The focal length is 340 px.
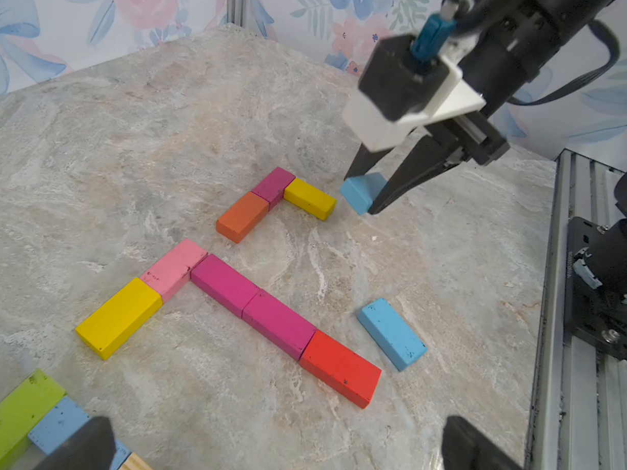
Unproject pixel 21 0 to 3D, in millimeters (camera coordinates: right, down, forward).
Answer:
(-398, -301, 429)

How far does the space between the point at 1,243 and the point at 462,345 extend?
1.446 ft

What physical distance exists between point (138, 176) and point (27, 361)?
8.49 inches

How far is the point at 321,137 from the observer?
0.52 meters

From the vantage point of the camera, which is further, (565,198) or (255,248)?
(565,198)

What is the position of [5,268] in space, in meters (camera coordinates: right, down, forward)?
(-0.275, 0.028, 0.281)

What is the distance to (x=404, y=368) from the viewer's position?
0.983 ft

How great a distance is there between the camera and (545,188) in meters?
0.55

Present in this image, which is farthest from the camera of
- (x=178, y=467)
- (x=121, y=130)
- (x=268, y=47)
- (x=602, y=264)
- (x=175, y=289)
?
(x=268, y=47)

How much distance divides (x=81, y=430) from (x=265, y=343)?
0.22 metres

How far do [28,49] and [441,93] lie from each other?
58.1cm

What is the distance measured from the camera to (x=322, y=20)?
714mm

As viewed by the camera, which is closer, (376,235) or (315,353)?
(315,353)

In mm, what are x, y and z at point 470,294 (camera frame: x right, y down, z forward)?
(162, 58, 381)

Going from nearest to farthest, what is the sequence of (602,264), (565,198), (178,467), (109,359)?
(178,467), (109,359), (602,264), (565,198)

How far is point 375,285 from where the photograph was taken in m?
0.36

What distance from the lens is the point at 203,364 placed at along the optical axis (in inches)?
10.61

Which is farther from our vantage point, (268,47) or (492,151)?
(268,47)

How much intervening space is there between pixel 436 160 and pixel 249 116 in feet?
1.15

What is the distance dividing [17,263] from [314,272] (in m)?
0.28

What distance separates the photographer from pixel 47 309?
0.27 m

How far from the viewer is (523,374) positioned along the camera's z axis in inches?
13.09

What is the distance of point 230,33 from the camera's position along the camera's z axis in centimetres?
70.8
